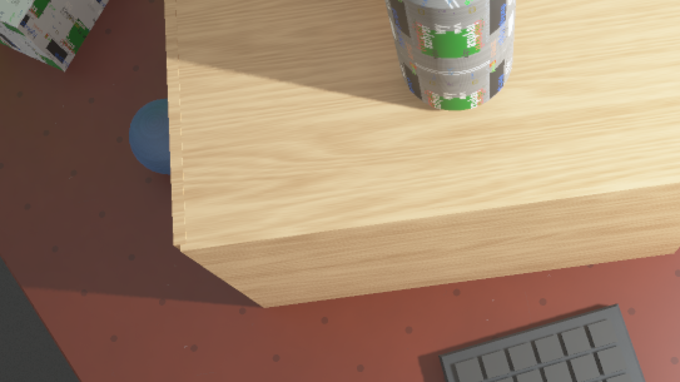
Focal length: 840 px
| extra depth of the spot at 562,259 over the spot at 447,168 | 120 mm |
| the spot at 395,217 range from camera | 444 mm |
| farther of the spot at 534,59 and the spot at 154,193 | The spot at 154,193 |
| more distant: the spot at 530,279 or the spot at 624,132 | The spot at 530,279 |
